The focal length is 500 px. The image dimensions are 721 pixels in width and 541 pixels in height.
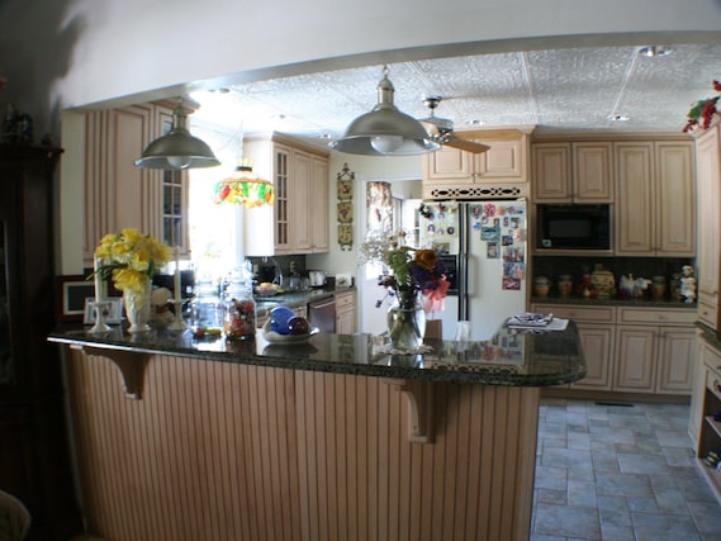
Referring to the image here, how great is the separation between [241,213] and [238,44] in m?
2.59

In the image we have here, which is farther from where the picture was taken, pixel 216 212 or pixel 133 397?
pixel 216 212

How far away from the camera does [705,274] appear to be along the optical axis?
9.85ft

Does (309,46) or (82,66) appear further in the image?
(82,66)

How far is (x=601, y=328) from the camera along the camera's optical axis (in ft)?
13.7

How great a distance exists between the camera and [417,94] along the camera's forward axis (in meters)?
3.24

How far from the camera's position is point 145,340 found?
6.29ft

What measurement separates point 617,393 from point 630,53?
2.88 m

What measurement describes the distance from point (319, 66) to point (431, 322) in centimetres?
125

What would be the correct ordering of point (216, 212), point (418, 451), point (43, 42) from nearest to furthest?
point (43, 42) → point (418, 451) → point (216, 212)

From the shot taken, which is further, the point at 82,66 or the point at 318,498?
the point at 82,66

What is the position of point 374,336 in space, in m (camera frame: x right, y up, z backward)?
(0.06, -0.26, -1.96)

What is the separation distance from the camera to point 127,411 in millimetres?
2168

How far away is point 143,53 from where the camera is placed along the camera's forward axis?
7.04ft

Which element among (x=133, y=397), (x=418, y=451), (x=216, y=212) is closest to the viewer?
(x=418, y=451)

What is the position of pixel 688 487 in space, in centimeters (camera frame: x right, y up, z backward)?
(186, -123, -277)

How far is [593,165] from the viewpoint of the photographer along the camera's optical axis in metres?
4.36

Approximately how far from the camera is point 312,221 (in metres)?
5.07

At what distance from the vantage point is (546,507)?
2598mm

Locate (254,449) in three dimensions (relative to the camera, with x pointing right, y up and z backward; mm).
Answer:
(-403, -677, -1900)

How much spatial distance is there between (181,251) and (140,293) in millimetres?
1128

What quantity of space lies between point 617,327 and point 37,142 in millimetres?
4242

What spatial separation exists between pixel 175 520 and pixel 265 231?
2718mm
